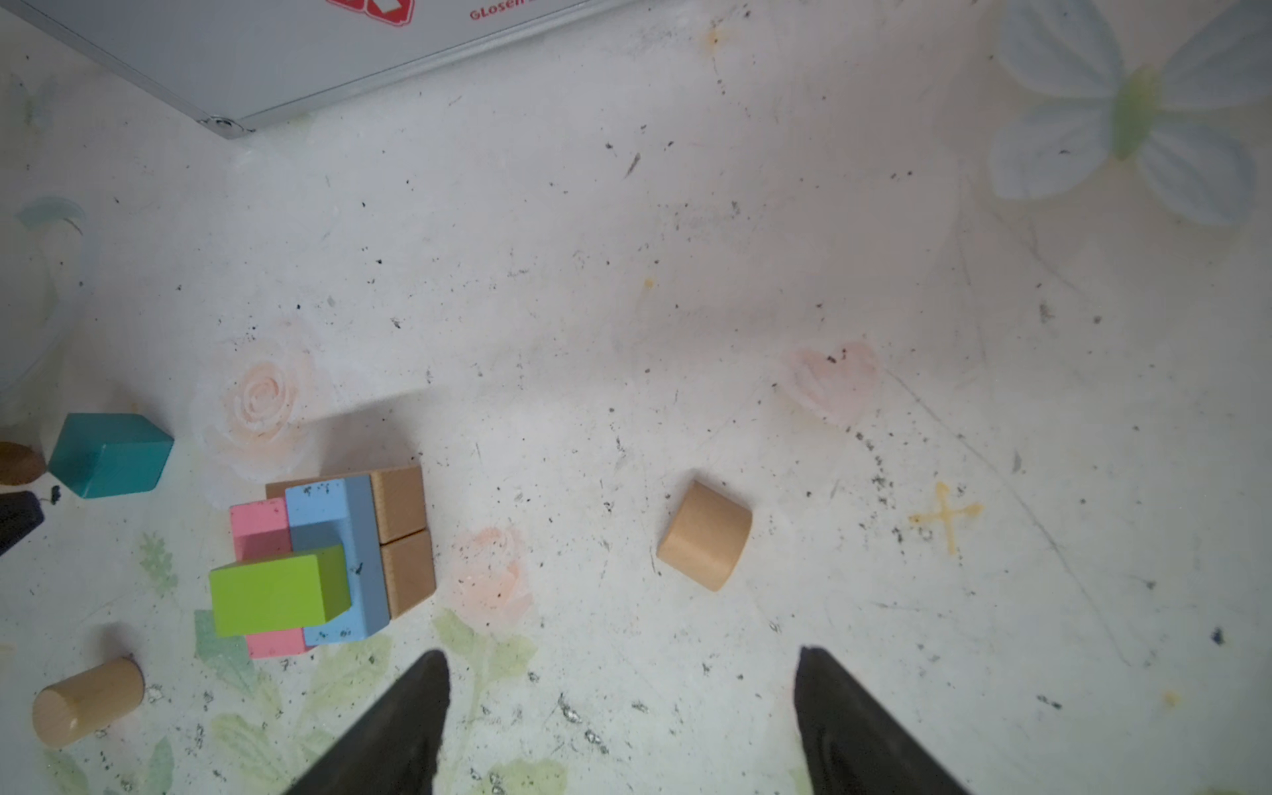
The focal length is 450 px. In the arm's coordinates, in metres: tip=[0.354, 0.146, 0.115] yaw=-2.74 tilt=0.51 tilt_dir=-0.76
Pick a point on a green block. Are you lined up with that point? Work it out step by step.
Green block: at (285, 591)
Going straight down, the gripper lands at: (665, 552)
Error right in the picture ≈ -0.135 m
Error up in the picture ≈ -0.009 m
Picture right, in the arm's axes = (cos(yaw), sin(yaw)) = (cos(-2.74), sin(-2.74)) = (-0.920, -0.391)
Picture up, in the arm's axes = (-sin(yaw), cos(yaw)) = (0.391, -0.920)
Move = error right · picture right + error up · picture up = -0.135 · (-0.920, -0.391) + (-0.009) · (0.391, -0.920) = (0.121, 0.061) m
Goal = tip + move = (0.354, 0.146) + (0.121, 0.061) = (0.475, 0.207) m
Distance to move = √(0.121² + 0.061²) = 0.136 m
Lined up (within 0.02 m)? 0.136 ≥ 0.02, so no
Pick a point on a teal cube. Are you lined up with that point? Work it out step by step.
Teal cube: at (112, 451)
Going straight down, the gripper lands at: (665, 552)
Error right in the picture ≈ -0.276 m
Error up in the picture ≈ 0.037 m
Picture right, in the arm's axes = (cos(yaw), sin(yaw)) = (cos(-2.74), sin(-2.74)) = (-0.920, -0.391)
Picture up, in the arm's axes = (-sin(yaw), cos(yaw)) = (0.391, -0.920)
Move = error right · picture right + error up · picture up = -0.276 · (-0.920, -0.391) + 0.037 · (0.391, -0.920) = (0.268, 0.074) m
Goal = tip + move = (0.354, 0.146) + (0.268, 0.074) = (0.622, 0.220) m
Distance to move = √(0.268² + 0.074²) = 0.278 m
Lined up (within 0.02 m)? 0.278 ≥ 0.02, so no
